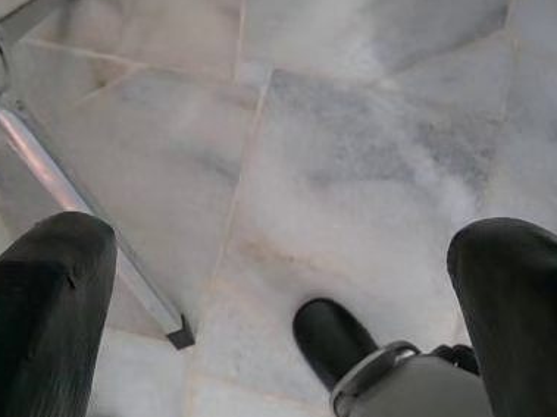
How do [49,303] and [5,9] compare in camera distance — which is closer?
[49,303]

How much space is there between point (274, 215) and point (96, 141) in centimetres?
22.4

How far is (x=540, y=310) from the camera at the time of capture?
76mm

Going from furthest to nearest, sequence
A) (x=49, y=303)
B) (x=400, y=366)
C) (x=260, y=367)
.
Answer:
(x=260, y=367) → (x=400, y=366) → (x=49, y=303)

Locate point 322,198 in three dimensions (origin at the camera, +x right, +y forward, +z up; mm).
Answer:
(48, 668, 10)

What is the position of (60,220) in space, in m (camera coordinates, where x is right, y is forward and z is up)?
(-0.034, 0.092, -0.002)

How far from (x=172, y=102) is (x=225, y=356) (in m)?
0.29

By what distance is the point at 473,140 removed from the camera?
0.67m

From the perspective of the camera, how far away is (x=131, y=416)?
0.65m

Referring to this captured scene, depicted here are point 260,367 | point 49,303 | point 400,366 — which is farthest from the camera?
point 260,367

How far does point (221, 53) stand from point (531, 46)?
34.6 centimetres

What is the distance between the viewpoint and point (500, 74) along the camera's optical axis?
673 mm

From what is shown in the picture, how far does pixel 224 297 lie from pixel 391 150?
24.6 cm

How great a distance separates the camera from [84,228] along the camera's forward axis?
0.297ft

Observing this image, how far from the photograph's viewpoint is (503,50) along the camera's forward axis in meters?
0.68

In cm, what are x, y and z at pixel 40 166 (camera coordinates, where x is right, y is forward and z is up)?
(-17.0, 41.8, 3.0)

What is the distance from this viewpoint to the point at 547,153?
66.2 cm

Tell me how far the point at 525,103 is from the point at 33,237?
671 mm

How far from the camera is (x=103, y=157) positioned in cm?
68.3

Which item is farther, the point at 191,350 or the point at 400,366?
the point at 191,350

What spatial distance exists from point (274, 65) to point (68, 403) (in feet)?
2.10

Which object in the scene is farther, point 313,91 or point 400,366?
point 313,91

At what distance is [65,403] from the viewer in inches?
2.87
